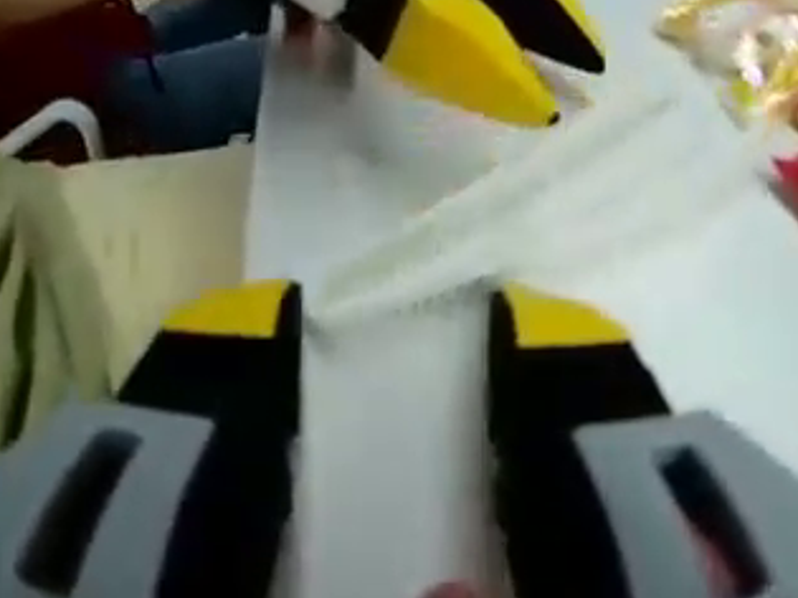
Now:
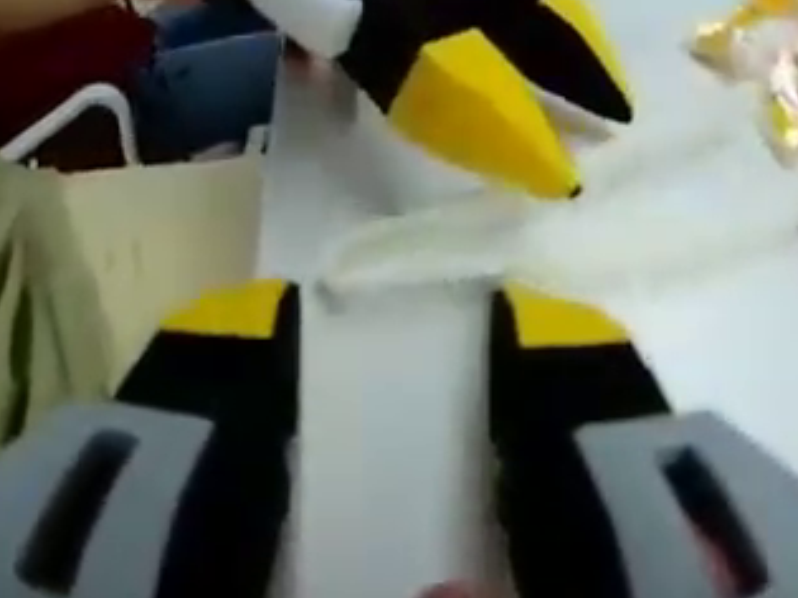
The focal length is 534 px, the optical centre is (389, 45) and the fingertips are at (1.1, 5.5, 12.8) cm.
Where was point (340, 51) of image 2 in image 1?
[339, 11]
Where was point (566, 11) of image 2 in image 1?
out of view
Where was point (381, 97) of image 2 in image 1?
[376, 46]
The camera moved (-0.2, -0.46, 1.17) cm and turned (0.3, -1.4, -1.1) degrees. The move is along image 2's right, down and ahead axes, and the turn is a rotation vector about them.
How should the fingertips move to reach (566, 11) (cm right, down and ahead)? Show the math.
Same point in image 1: out of view, so can't triangulate
Depth ≈ 16.1 cm
Right of the camera ≈ 5.5 cm
Down from the camera ≈ -1.1 cm
Offset = (right, down, depth) - fingertips = (5.5, -1.1, 16.1) - (1.1, 5.5, 12.8) = (4.4, -6.6, 3.3) cm
Is that point where the fingertips would close? no
